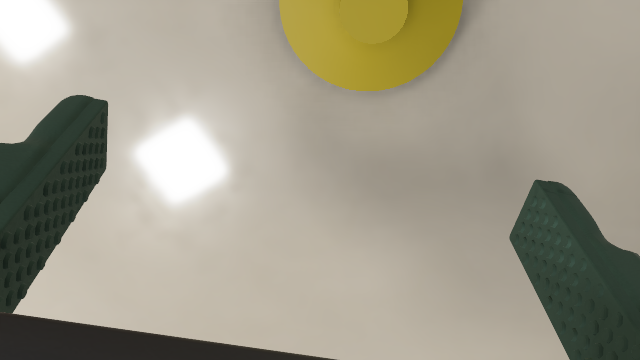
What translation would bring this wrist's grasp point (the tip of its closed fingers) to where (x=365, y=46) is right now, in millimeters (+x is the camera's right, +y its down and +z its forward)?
(23, -68, 148)

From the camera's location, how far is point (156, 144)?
37.6cm

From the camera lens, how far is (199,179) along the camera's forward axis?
0.387m

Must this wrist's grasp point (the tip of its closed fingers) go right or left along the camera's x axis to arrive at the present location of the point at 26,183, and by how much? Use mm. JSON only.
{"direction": "left", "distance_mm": 54}

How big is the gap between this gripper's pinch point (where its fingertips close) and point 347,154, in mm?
227

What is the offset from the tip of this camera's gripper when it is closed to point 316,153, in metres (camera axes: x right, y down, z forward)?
(-0.003, -0.016, 0.226)

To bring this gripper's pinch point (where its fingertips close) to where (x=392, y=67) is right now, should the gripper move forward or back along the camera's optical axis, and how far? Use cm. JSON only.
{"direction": "forward", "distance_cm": 16.0}

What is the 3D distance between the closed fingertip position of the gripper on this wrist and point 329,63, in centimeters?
17.2

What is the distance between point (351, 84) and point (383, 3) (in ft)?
0.168

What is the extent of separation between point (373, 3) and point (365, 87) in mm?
51

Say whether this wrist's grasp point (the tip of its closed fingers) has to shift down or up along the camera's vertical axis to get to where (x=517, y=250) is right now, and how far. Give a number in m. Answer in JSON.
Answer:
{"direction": "down", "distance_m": 0.021}

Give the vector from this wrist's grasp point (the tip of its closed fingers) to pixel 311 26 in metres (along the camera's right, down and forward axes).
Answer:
(-0.005, -0.079, 0.150)

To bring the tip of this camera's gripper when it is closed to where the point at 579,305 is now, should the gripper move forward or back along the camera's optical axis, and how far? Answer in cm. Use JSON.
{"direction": "back", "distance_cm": 2.9}

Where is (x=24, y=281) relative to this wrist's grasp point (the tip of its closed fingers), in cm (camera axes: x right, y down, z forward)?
(-5.5, 2.1, -4.6)

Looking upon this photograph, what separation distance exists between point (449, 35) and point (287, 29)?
0.087 m

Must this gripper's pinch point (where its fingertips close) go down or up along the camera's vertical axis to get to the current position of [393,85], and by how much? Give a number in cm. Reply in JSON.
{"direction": "up", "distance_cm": 5.1}

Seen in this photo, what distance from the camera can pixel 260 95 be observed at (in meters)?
0.360

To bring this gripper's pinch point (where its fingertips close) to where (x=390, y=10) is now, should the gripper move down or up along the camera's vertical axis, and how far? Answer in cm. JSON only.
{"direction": "up", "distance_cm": 8.2}

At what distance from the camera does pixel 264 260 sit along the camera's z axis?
1.369 ft

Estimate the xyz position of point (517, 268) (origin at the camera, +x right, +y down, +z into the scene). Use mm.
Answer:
(144, 64, 421)
